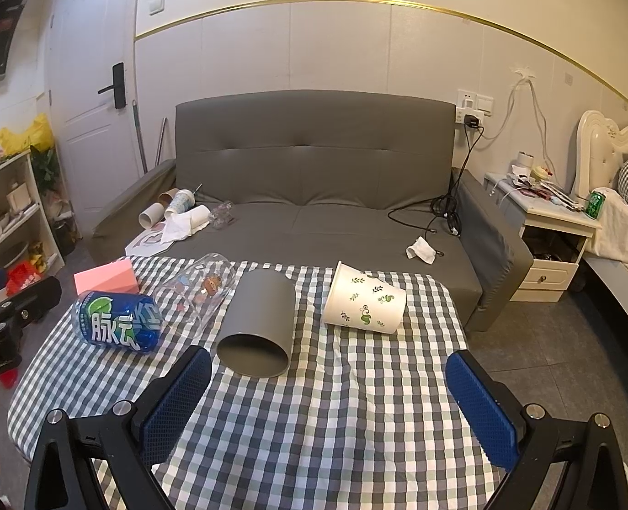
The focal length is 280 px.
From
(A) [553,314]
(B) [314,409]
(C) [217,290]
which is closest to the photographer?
(B) [314,409]

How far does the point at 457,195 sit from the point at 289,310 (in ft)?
3.000

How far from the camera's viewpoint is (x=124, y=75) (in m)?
0.987

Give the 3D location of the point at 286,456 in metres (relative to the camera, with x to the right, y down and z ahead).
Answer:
(-0.026, 0.171, 0.195)

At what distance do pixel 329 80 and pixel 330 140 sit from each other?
0.276m

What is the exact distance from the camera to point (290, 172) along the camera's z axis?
3.504 ft

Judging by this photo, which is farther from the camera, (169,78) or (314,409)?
(169,78)

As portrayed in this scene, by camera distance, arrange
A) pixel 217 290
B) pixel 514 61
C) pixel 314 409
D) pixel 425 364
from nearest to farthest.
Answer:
pixel 314 409, pixel 425 364, pixel 217 290, pixel 514 61

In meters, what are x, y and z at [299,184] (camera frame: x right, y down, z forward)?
(-0.059, -0.274, 1.081)

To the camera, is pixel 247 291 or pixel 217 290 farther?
pixel 217 290

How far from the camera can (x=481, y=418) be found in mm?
66

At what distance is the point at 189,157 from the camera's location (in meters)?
1.098

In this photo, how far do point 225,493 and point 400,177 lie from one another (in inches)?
41.98

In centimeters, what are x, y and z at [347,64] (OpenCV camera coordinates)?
(12.1, -76.2, 93.5)

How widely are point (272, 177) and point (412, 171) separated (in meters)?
0.548

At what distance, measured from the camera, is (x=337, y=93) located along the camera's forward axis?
0.935m

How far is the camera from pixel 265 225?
96.2 centimetres

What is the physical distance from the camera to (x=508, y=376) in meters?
0.733

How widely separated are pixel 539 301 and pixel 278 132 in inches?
54.15

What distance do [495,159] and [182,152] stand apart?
139.8cm

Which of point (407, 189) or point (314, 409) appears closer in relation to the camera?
point (314, 409)

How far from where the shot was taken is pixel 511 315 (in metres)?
0.964

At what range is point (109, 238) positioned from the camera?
0.797m
